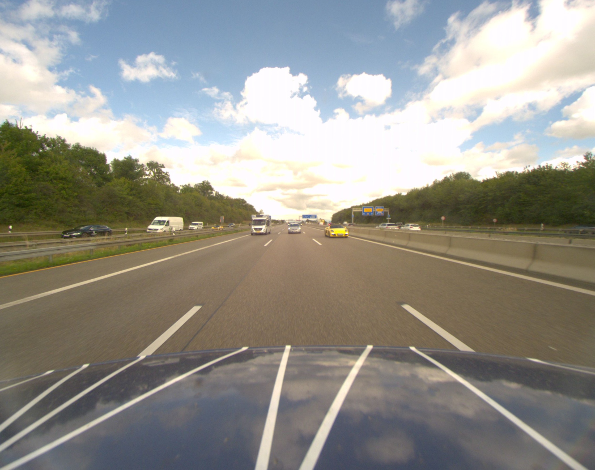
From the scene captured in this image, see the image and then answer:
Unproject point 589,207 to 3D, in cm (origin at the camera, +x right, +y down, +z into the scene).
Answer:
(4637, -439, 4019)

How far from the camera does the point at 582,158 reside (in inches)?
1705

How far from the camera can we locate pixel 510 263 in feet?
25.0

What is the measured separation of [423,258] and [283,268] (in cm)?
616

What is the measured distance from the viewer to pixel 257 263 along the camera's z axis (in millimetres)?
10058

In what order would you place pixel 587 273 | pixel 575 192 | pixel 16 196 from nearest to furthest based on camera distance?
1. pixel 587 273
2. pixel 16 196
3. pixel 575 192

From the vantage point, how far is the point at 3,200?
20758 millimetres

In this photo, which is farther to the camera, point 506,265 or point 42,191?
point 42,191

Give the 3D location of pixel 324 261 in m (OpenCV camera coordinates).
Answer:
(1.08, 1.10, 10.19)

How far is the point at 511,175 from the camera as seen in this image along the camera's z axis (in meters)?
62.8

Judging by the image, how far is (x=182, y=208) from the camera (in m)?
57.7

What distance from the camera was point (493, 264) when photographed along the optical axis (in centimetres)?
815

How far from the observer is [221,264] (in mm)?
9784

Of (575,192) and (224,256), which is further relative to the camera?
(575,192)

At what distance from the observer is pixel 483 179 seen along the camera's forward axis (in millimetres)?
69634

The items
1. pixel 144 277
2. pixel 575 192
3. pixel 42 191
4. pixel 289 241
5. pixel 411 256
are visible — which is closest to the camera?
pixel 144 277

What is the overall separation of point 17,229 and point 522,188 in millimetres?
81825

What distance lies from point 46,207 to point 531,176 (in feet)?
270

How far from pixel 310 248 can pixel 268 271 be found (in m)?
7.20

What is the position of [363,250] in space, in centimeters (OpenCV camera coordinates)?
(362, 84, 1372)

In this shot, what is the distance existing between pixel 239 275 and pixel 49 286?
17.6 ft

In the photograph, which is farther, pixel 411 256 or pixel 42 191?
pixel 42 191

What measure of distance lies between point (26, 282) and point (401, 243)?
16538mm
